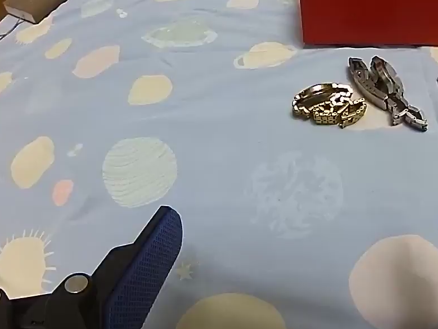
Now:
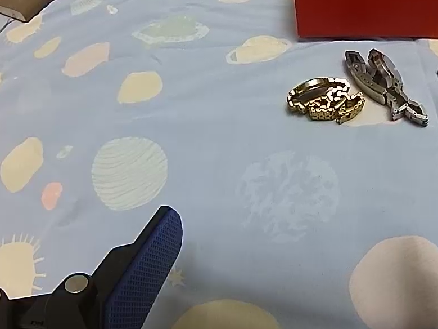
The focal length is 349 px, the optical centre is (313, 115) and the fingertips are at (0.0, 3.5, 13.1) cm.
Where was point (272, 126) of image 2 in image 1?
[278, 129]
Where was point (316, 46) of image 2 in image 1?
[321, 52]
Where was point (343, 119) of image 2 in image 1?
[345, 123]
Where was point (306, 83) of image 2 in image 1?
[310, 88]
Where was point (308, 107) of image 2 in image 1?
[312, 112]
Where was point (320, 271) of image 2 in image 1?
[323, 267]
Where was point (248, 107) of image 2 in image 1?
[254, 110]
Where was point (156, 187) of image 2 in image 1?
[165, 185]
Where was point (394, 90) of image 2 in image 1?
[395, 96]
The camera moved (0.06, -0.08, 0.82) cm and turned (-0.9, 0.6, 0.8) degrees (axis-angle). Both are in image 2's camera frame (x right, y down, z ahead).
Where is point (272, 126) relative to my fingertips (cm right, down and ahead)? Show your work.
Match in image 1: (278, 129)
Lens distortion: small
Corrected for the turn = (278, 129) rotated by (0.9, -0.6, -0.8) degrees = (274, 124)
Parallax in x = 274 - 272 = 2 px, too small to triangulate
Estimated depth: about 19.3 cm
Right of the camera = (x - centre x) * depth / focal length = (272 - 313) * 19.3 / 349 = -2.3 cm
Down from the camera = (y - centre y) * depth / focal length = (126 - 115) * 19.3 / 349 = 0.6 cm
From the fingertips = (right, down, depth) - fingertips = (-2.3, 0.6, 19.3) - (0.0, 3.5, 13.1) = (-2.3, -2.9, 6.2) cm
Would the fingertips close on that exact spot? no
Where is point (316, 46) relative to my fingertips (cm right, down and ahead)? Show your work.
Match in image 1: (321, 52)
Lens distortion: small
Corrected for the turn = (321, 52) rotated by (0.9, -0.6, -0.8) degrees = (316, 46)
Parallax in x = 316 - 316 = 0 px, too small to triangulate
Estimated depth: about 23.7 cm
Right of the camera = (x - centre x) * depth / focal length = (316 - 313) * 23.7 / 349 = 0.2 cm
Down from the camera = (y - centre y) * depth / focal length = (46 - 115) * 23.7 / 349 = -4.7 cm
From the fingertips = (right, down, depth) - fingertips = (0.2, -4.7, 23.7) - (0.0, 3.5, 13.1) = (0.2, -8.2, 10.6) cm
Would the fingertips close on that exact spot? no
